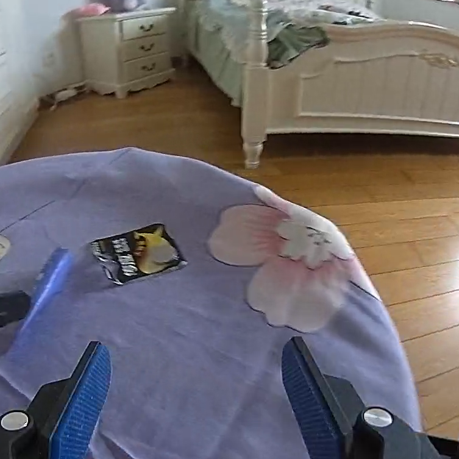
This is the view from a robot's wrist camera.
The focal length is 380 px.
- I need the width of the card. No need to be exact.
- 6 centimeters.
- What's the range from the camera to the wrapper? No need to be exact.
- 25 centimeters.
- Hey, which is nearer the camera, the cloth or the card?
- The cloth.
